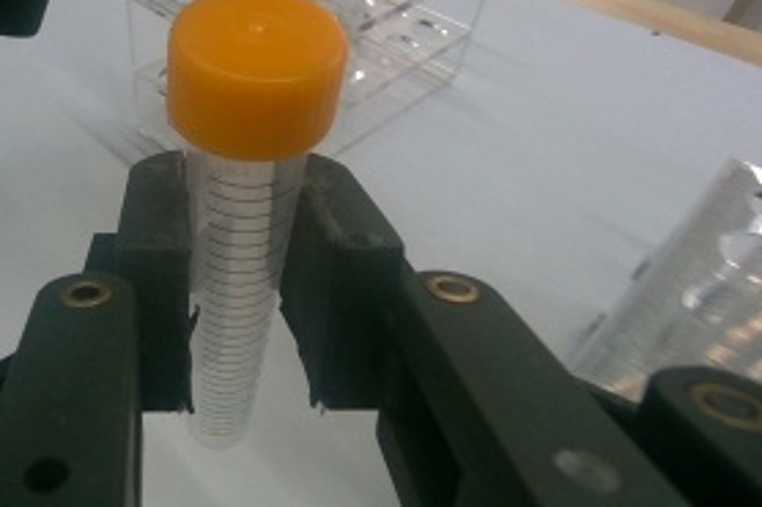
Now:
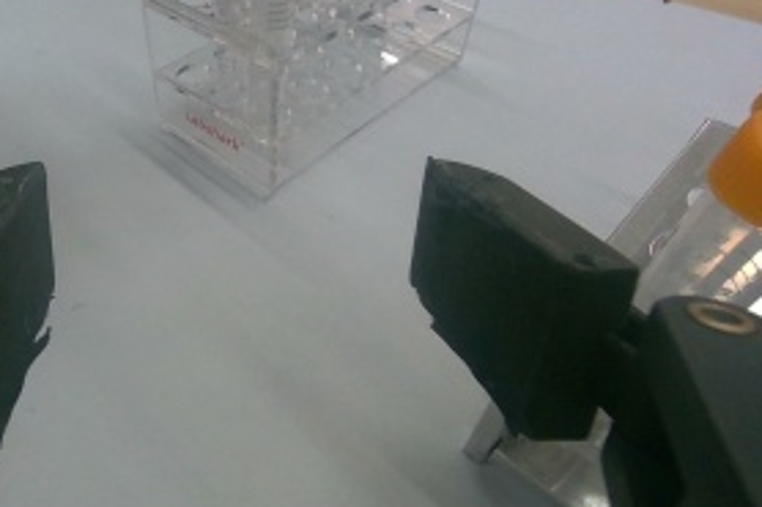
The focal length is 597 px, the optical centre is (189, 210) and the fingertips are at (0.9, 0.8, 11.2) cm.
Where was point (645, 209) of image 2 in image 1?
[674, 256]
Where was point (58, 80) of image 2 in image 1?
[29, 73]
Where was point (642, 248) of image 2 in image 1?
[678, 298]
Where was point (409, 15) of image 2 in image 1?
[405, 29]
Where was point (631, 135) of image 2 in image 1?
[628, 169]
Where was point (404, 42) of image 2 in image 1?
[399, 57]
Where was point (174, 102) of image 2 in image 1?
[154, 105]
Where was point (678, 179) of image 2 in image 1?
[708, 224]
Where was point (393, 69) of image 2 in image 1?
[387, 85]
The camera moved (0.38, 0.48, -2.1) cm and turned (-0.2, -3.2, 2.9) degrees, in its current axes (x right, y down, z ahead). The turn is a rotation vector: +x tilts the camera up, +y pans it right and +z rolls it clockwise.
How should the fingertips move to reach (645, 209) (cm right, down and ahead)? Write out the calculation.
In image 1: (674, 256)
Lens distortion: small
Corrected for the turn = (674, 256) rotated by (0.2, 3.2, -2.9) degrees = (734, 229)
Parallax in x = 734 - 645 = 89 px
Pixels from centre = 734 - 189 = 545 px
Depth = (focal length · move right - pixels from centre · move ahead) / parallax = (597 · 0.38 - 545 · (-2.1)) / 89 = (226.86 - (-1144.5)) / 89 = 1371.36 / 89 = 15.4 cm
Right of the camera = (x - centre x) · depth / focal length = (645 - 189) · 15.4 / 597 = 11.8 cm
Down from the camera = (y - centre y) · depth / focal length = (209 - 210) · 15.4 / 597 = 0.0 cm
Offset = (right, down, depth) - fingertips = (11.8, 0.0, 15.4) - (0.9, 0.8, 11.2) = (10.9, -0.8, 4.2) cm
Would closing now pinch that exact spot? no
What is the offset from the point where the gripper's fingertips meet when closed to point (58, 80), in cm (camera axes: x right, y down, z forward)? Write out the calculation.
In image 1: (29, 73)
Lens distortion: small
Corrected for the turn = (29, 73) rotated by (0.2, 3.2, -2.9) degrees = (57, 80)
Parallax in x = 57 - 58 = -1 px, too small to triangulate
Estimated depth ≈ 34.5 cm
Right of the camera = (x - centre x) · depth / focal length = (58 - 189) · 34.5 / 597 = -7.6 cm
Down from the camera = (y - centre y) · depth / focal length = (80 - 210) · 34.5 / 597 = -7.5 cm
Offset = (right, down, depth) - fingertips = (-7.6, -7.5, 34.5) - (0.9, 0.8, 11.2) = (-8.5, -8.3, 23.3) cm
Would closing now pinch that exact spot? no
